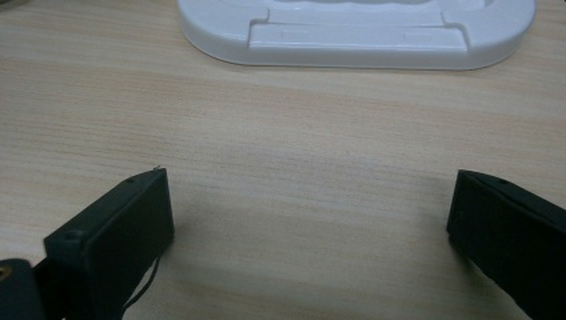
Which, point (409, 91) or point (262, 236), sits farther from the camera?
point (409, 91)

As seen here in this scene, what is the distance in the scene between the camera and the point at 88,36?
5.58 inches

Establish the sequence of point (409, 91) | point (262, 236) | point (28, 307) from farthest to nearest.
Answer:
1. point (409, 91)
2. point (262, 236)
3. point (28, 307)

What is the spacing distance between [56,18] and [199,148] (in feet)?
0.38

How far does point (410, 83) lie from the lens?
5.01 inches

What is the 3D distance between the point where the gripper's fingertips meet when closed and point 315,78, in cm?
4.6

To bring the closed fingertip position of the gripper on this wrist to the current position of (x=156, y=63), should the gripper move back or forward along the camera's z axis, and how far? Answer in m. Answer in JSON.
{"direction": "forward", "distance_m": 0.021}

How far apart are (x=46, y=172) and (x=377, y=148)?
0.12m

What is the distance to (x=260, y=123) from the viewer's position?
0.12 m

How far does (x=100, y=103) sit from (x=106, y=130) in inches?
0.58

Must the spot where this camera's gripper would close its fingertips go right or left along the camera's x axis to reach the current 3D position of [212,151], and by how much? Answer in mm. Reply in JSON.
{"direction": "left", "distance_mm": 36}

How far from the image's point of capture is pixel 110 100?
0.404ft

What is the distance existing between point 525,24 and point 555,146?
2.15 inches

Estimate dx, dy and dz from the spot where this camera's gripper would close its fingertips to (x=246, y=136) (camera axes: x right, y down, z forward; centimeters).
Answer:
(-2.3, -1.6, 0.2)

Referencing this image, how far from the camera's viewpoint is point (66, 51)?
137 millimetres

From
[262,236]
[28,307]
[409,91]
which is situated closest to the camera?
[28,307]

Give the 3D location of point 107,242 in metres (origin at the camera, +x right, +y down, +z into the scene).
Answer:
(-0.034, 0.016, 0.055)

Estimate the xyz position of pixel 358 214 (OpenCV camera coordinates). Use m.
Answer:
(0.026, 0.019, 0.100)

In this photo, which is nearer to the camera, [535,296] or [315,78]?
[535,296]

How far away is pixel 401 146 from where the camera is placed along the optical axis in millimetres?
112

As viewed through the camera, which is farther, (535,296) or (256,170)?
(256,170)

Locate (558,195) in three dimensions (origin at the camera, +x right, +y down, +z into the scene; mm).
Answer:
(98, 13, 103)

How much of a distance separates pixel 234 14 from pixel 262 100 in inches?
1.73

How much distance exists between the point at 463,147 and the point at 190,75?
118 millimetres

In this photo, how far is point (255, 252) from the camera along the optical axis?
9.4cm

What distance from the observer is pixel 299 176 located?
0.11m

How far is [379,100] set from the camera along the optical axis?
123 mm
